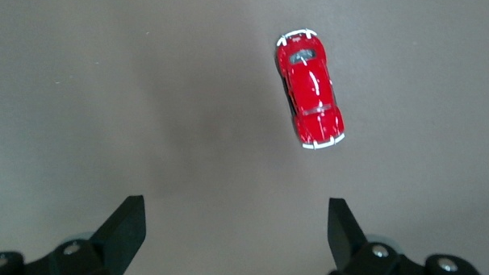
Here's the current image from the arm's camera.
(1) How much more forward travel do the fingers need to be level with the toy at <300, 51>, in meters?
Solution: About 0.129 m, forward only.
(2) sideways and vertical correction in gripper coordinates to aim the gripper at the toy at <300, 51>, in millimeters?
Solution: Aligning the claw with the toy at <300, 51> in the gripper frame takes 48 mm to the right and 83 mm up.
